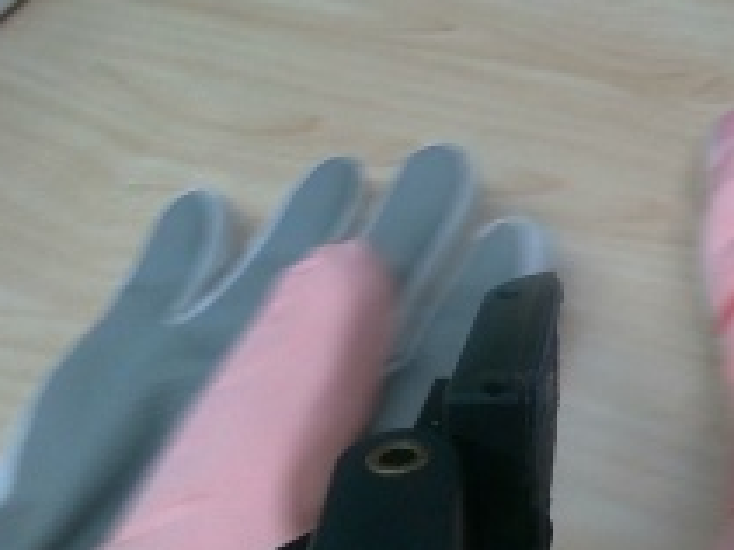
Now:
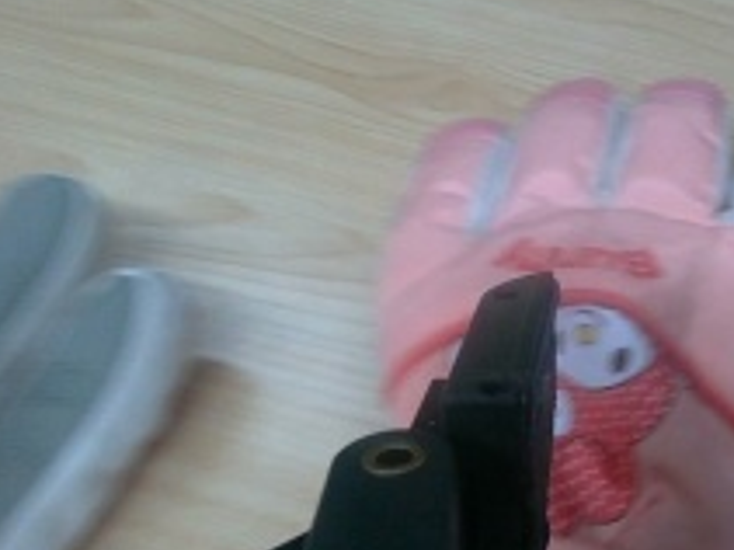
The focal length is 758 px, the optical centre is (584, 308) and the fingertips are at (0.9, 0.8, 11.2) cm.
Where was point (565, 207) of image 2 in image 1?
out of view
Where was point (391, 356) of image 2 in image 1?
[722, 294]
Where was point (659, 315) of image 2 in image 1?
out of view
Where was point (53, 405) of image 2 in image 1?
[457, 318]
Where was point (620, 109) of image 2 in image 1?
out of view
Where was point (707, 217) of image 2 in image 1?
out of view
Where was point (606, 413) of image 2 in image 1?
out of view
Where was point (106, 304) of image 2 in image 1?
[493, 244]
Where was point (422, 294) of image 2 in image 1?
out of view
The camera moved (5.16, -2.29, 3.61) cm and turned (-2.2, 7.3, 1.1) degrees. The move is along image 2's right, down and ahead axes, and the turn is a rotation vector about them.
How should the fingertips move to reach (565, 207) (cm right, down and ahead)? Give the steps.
Same point in image 1: out of view, so can't triangulate
Depth by eye: about 16.3 cm
Right of the camera = (x - centre x) * depth / focal length = (565 - 584) * 16.3 / 758 = -0.4 cm
Down from the camera = (y - centre y) * depth / focal length = (207 - 308) * 16.3 / 758 = -2.2 cm
Offset = (right, down, depth) - fingertips = (-0.4, -2.2, 16.3) - (0.9, 0.8, 11.2) = (-1.3, -3.0, 5.1) cm
Between the fingers? no
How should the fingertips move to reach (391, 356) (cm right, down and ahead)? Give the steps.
Same point in image 1: (722, 294)
Lens distortion: small
With the camera's turn undone = (722, 294) rotated by (2.2, -7.3, -1.1) degrees = (624, 264)
Shift in x = 624 - 391 = 233 px
Pixels from centre = 624 - 584 = 40 px
Depth = (focal length * move right - pixels from centre * move ahead) / shift = (758 * 5.16 - 40 * 3.61) / 233 = (3911.28 - 144.4) / 233 = 3766.88 / 233 = 16.2 cm
Right of the camera = (x - centre x) * depth / focal length = (391 - 584) * 16.2 / 758 = -4.1 cm
Down from the camera = (y - centre y) * depth / focal length = (356 - 308) * 16.2 / 758 = 1.0 cm
Offset = (right, down, depth) - fingertips = (-4.1, 1.0, 16.2) - (0.9, 0.8, 11.2) = (-5.0, 0.2, 5.0) cm
Between the fingers? no
